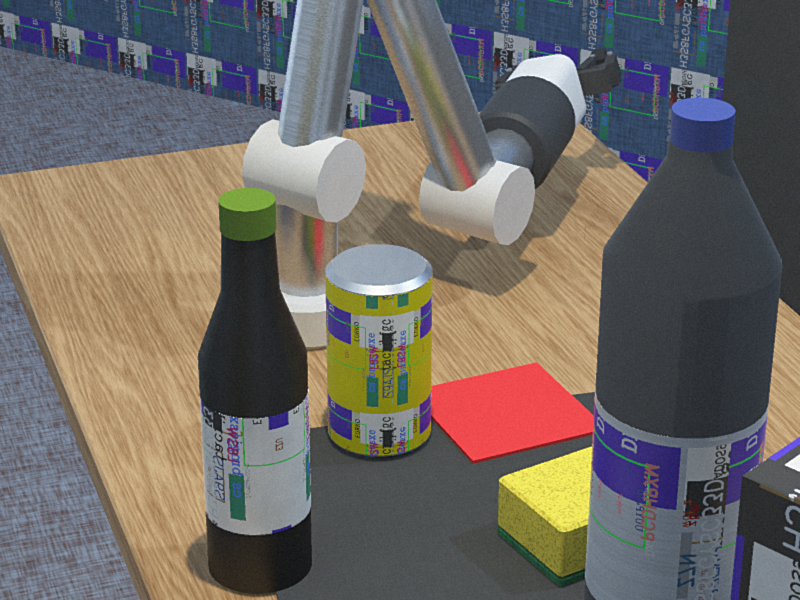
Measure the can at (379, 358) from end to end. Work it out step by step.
True size: about 13.4 cm
Edge pixels: (379, 244), (379, 458)
Size in pixels = 458 - 244 = 214 px
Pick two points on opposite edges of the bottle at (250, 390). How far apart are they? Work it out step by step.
True size: about 5.9 cm
Edge pixels: (199, 392), (307, 389)
Size in pixels = sqrt((307 - 199)^2 + (392 - 389)^2) = 108 px
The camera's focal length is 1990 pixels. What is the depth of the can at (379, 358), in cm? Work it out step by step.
Depth = focal length * true size / size in pixels = 1990 * 13.4 / 214 = 124.6 cm
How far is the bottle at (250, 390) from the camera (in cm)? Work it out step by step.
Depth = focal length * true size / size in pixels = 1990 * 5.9 / 108 = 108.7 cm
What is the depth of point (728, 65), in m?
1.852
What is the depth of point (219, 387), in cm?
107.0
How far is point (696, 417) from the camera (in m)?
0.973
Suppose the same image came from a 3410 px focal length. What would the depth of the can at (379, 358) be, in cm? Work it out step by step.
Depth = focal length * true size / size in pixels = 3410 * 13.4 / 214 = 213.5 cm
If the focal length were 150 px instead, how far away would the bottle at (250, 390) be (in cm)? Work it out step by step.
Depth = focal length * true size / size in pixels = 150 * 5.9 / 108 = 8.2 cm
